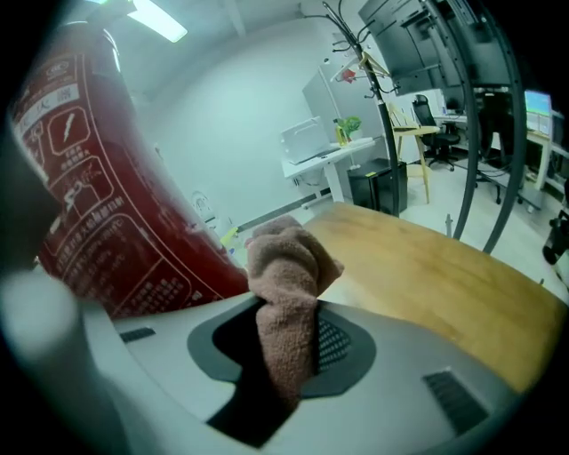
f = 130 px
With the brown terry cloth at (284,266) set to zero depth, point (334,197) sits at 866 millimetres.
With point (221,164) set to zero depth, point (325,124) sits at -485 millimetres.
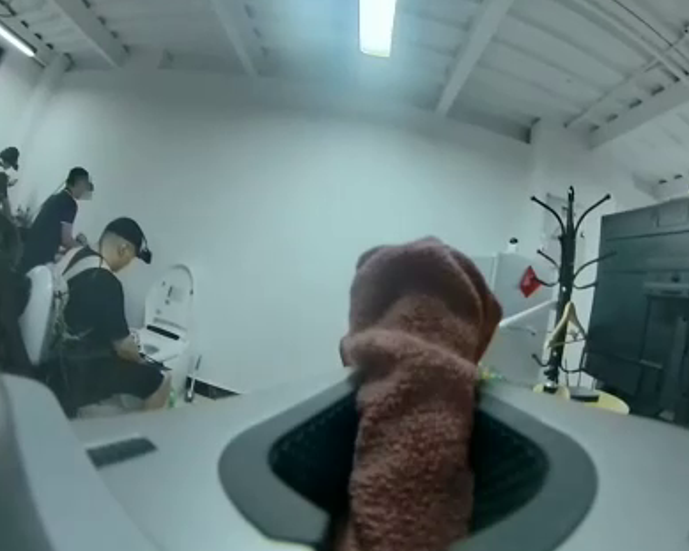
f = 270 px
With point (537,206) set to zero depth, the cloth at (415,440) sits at -1646 millimetres.
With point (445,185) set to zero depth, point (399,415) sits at -1833 millimetres.
